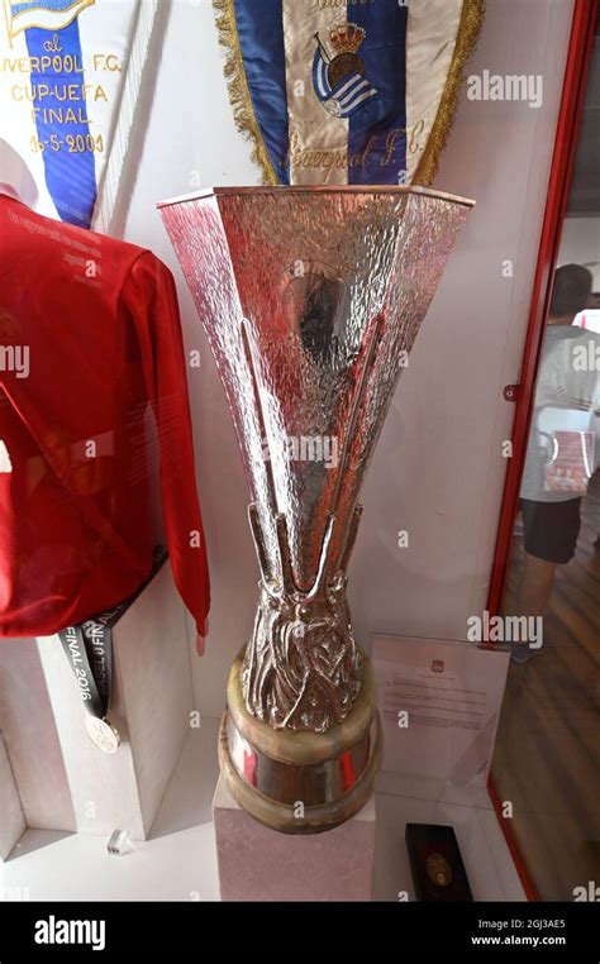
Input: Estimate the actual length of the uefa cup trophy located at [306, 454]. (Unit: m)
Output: 0.660m
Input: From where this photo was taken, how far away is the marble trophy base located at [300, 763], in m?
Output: 0.703m
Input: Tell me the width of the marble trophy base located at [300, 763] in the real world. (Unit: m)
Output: 0.184m
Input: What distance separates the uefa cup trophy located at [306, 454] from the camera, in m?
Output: 0.649m
